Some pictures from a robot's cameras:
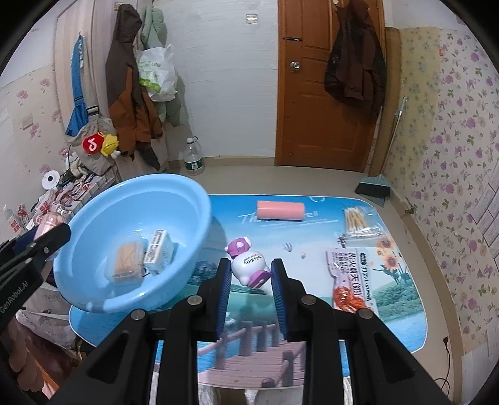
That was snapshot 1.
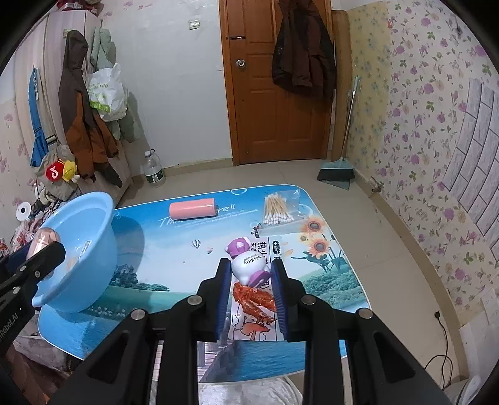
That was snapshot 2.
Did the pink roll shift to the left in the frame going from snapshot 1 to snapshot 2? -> yes
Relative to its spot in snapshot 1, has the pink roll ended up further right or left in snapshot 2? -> left
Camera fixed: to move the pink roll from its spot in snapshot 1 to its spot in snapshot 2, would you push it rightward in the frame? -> no
